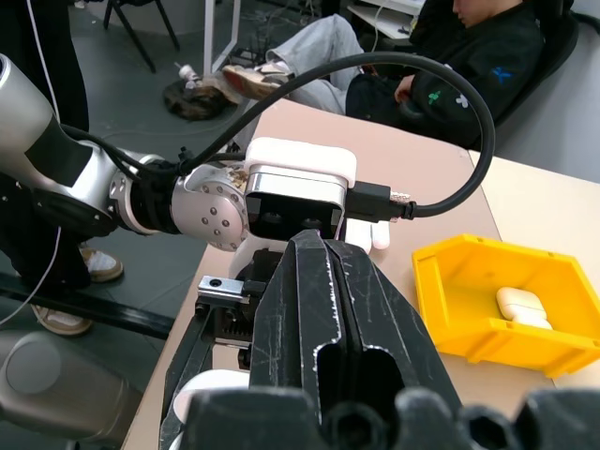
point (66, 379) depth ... 396 mm
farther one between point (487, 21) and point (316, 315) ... point (487, 21)
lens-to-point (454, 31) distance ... 1038 mm
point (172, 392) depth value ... 125 mm
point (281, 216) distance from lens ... 161 mm
